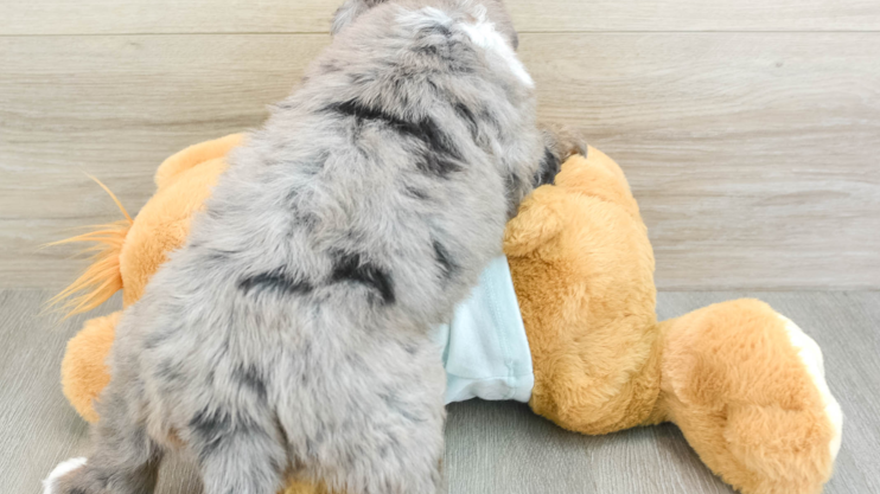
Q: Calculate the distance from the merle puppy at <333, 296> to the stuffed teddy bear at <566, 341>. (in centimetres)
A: 20.2 centimetres
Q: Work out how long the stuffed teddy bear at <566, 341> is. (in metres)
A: 0.489 metres
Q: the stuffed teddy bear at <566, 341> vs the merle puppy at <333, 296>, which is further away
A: the stuffed teddy bear
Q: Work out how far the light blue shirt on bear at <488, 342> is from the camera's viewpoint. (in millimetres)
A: 702 millimetres
